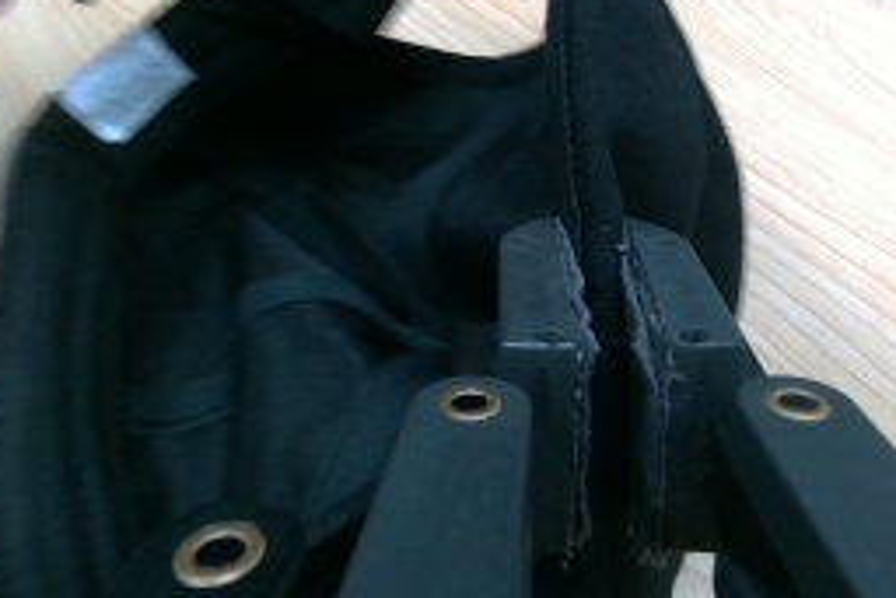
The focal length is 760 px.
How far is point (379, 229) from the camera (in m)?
0.222
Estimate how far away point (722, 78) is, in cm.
31.2
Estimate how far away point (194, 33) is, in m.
0.216
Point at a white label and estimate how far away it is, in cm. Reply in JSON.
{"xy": [127, 85], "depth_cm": 21.2}
